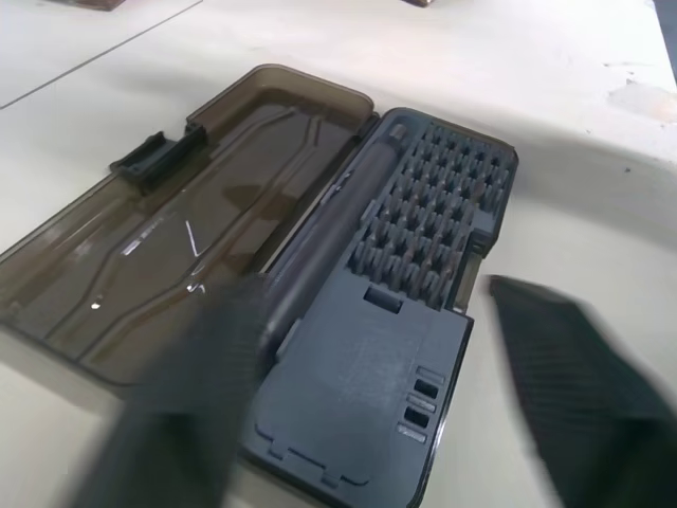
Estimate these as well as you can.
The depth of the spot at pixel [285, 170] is 21.4 centimetres.
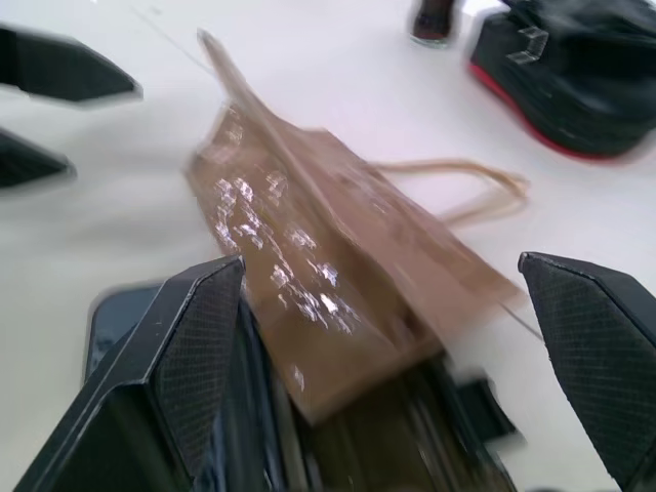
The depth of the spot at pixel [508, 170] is 30.3 centimetres.
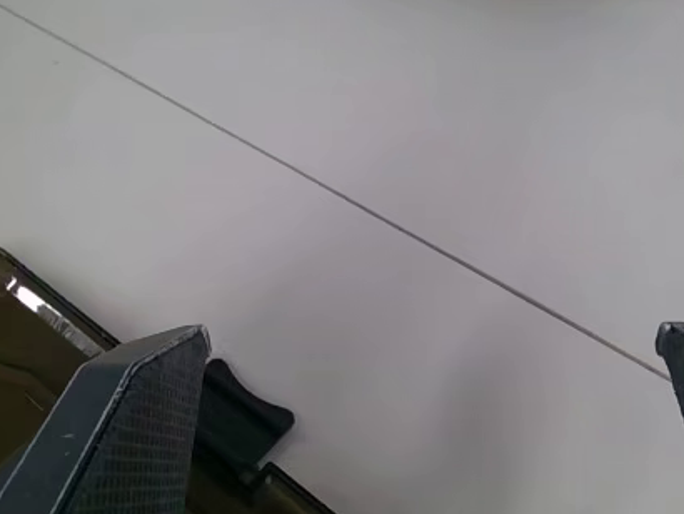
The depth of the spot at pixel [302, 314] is 21.2 centimetres.
